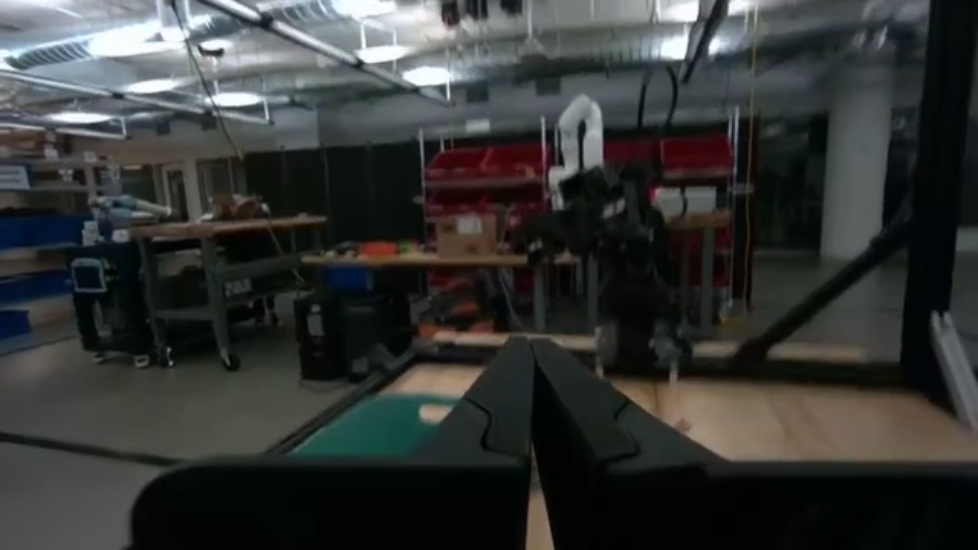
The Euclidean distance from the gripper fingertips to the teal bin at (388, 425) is 43.7 centimetres.
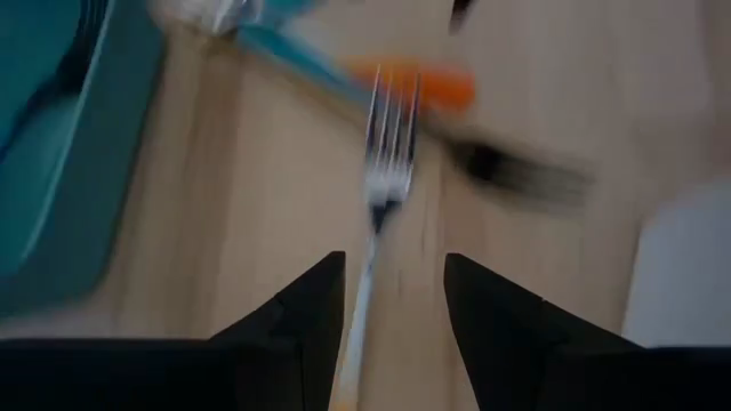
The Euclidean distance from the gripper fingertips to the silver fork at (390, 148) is 9.5 centimetres.
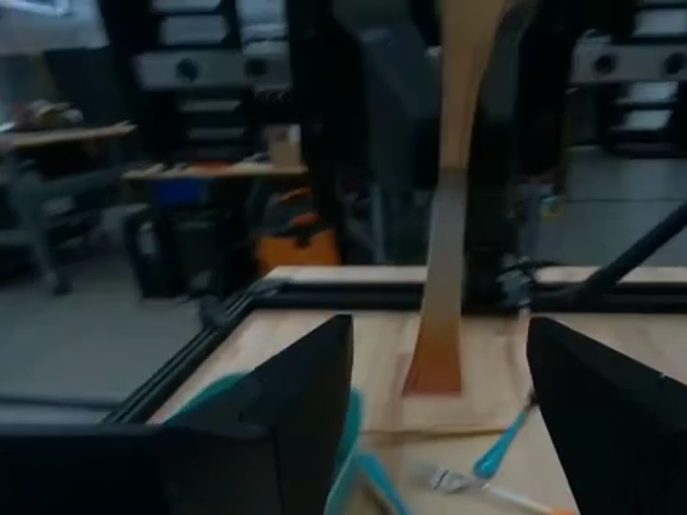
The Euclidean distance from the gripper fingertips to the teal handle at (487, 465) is 34.1 centimetres.
